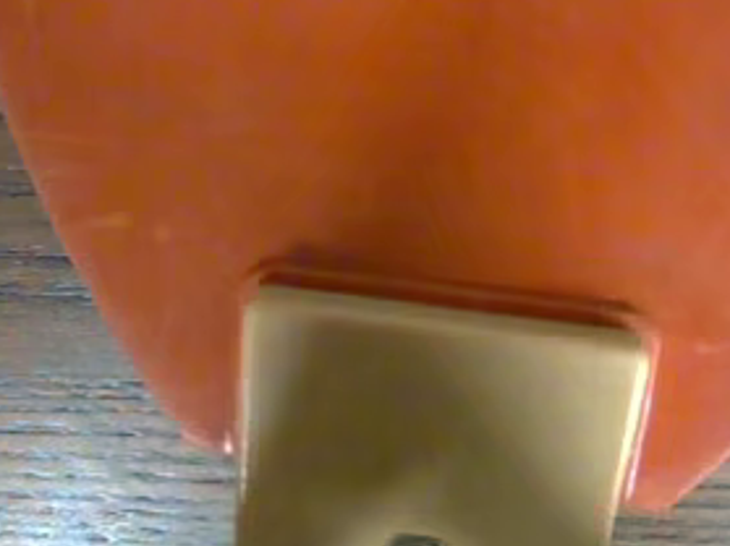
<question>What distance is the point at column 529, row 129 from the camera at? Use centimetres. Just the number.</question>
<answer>6.7</answer>
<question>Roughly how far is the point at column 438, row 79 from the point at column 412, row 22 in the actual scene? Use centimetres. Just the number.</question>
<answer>0.5</answer>
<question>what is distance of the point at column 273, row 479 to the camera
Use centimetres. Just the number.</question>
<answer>7.4</answer>
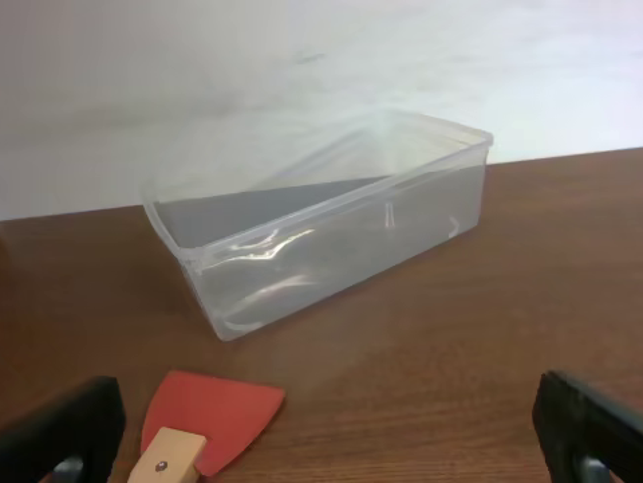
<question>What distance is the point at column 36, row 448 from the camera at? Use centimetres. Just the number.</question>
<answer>7.0</answer>
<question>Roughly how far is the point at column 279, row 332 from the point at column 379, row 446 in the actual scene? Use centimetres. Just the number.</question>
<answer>13.6</answer>
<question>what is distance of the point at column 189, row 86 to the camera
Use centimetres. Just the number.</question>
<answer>57.2</answer>
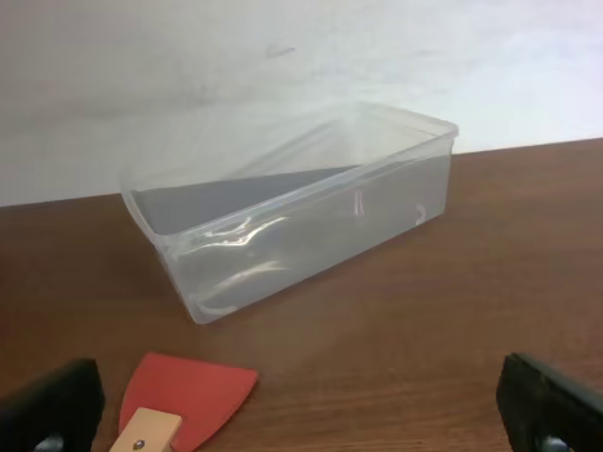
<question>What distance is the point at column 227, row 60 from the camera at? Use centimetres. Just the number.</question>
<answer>55.5</answer>
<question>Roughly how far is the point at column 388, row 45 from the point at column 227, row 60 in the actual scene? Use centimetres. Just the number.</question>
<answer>21.0</answer>
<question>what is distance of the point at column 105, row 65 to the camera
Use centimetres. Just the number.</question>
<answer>56.2</answer>
